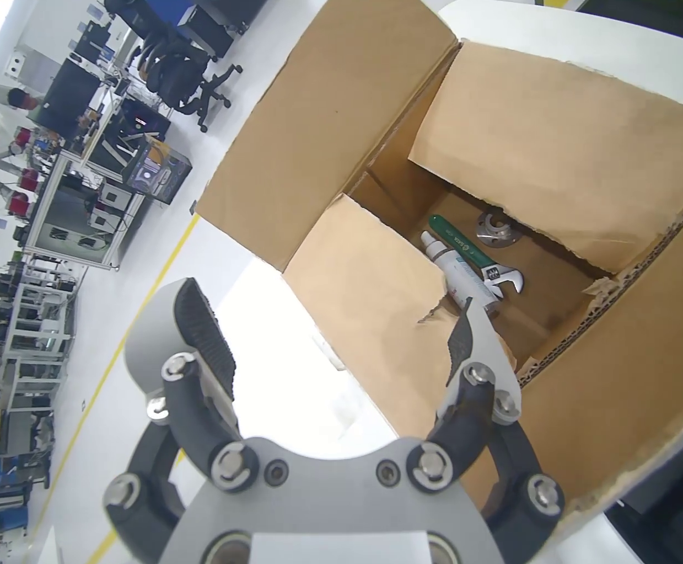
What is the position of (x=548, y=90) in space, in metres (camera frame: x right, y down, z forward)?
(0.168, -0.155, 0.203)

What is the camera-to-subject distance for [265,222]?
1.019ft

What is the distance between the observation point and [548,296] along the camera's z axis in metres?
0.295

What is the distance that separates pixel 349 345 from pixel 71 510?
4.538 meters

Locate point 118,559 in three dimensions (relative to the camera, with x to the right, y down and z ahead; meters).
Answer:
(-1.788, 2.219, 1.749)

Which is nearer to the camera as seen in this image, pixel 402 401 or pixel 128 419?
pixel 402 401

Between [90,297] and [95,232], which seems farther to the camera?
[90,297]

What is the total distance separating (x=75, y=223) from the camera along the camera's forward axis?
2.672 m

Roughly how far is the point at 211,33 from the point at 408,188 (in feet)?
12.175

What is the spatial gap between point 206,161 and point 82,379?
3.094 meters

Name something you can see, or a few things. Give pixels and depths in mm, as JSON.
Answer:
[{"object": "green-handled wrench", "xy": [472, 251], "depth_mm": 344}, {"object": "metal flange", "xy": [495, 227], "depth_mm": 334}, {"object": "white tube", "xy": [461, 277], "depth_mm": 324}]

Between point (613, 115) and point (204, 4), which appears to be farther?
point (204, 4)

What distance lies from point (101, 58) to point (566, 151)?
5.628m

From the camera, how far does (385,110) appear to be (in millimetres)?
272

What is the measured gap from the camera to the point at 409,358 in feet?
0.688

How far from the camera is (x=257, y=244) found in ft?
1.041

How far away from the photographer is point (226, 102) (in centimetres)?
236.3

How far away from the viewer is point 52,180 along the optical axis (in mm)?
2318
